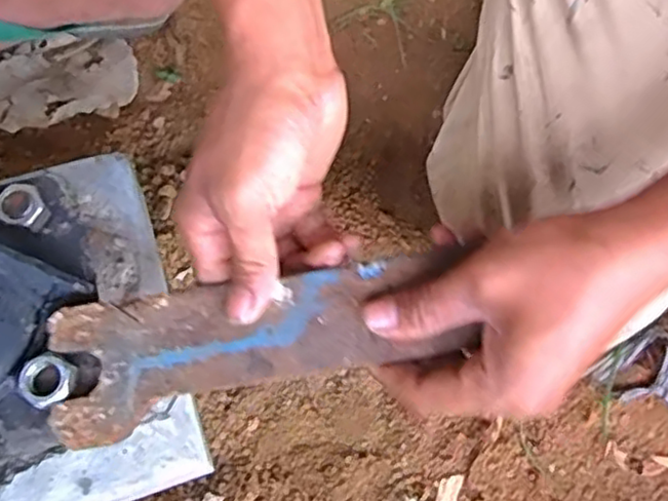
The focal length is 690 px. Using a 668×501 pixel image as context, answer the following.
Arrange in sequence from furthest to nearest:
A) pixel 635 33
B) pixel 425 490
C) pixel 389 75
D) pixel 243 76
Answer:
pixel 389 75, pixel 425 490, pixel 635 33, pixel 243 76

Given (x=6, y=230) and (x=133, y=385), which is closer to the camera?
(x=133, y=385)

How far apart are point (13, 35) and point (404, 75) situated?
32.4 cm

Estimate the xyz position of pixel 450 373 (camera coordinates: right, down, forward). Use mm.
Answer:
(53, 55, 310)

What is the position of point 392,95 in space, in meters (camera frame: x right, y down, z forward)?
(0.050, -0.133, 0.592)

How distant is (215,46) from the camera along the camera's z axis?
0.618 m

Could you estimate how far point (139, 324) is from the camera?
1.091 feet

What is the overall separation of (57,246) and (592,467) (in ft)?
1.208

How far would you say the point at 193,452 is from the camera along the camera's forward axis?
389 mm

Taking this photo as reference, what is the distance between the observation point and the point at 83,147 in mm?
545

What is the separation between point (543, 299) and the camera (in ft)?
0.925

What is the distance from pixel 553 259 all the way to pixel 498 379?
55 mm

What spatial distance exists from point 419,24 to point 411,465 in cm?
38.6

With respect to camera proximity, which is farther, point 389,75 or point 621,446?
point 389,75

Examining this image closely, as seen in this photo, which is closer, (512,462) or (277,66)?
(277,66)

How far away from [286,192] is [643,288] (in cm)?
15.7

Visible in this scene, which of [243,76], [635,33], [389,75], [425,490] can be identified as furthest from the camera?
[389,75]

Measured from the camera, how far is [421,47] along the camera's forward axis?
0.612 m

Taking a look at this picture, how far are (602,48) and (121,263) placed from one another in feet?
0.975

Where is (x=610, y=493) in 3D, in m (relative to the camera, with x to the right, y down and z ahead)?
(0.186, 0.164, 0.465)

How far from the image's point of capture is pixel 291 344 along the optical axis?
32.8cm

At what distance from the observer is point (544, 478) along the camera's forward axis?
1.521 ft

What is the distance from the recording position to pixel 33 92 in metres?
0.560
